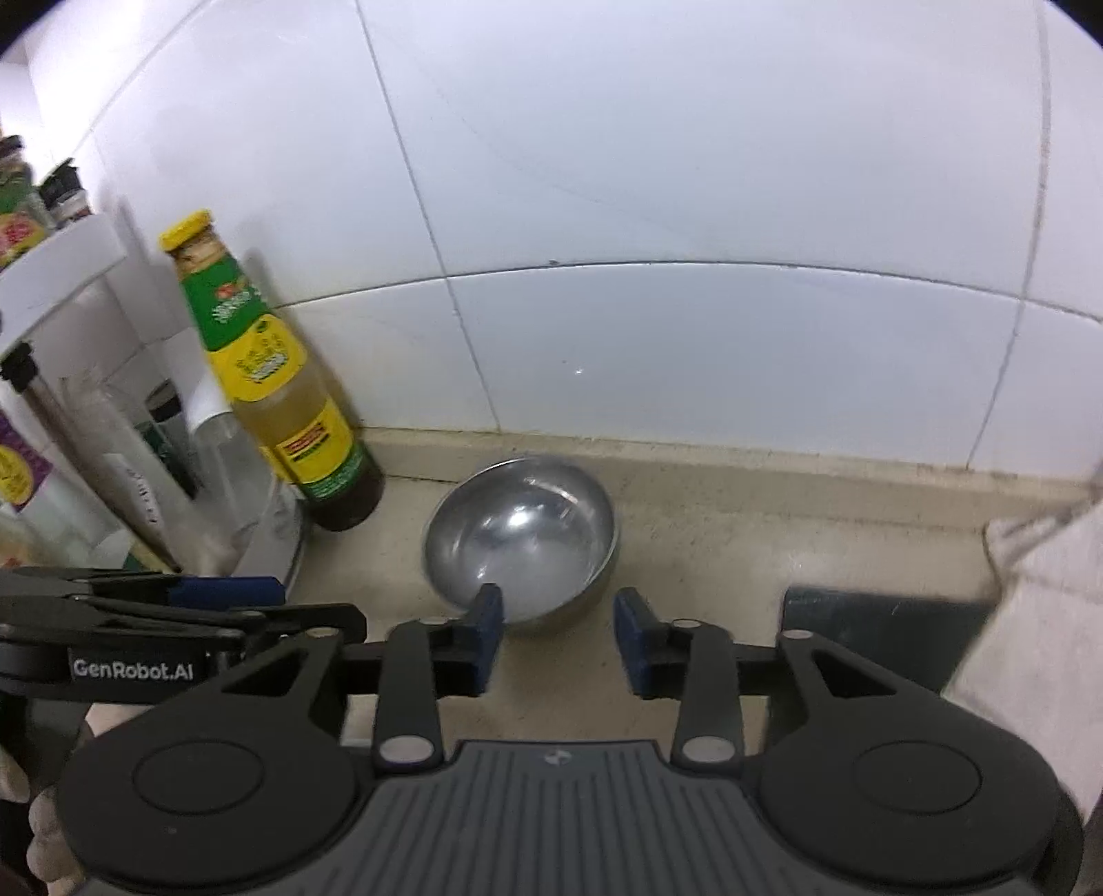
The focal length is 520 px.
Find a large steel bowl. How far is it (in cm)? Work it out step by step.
Location: (530, 527)
Opposite edges: (429, 581), (610, 502)
Span in pixels = √((610 − 429)² + (581 − 502)²) = 197 px
Actual span ≈ 10.8 cm
Distance = focal length × actual span ÷ span in pixels = 520 × 10.8 ÷ 197 = 28.5 cm
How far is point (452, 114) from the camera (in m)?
0.204
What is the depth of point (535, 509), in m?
0.306
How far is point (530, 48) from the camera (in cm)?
17.0
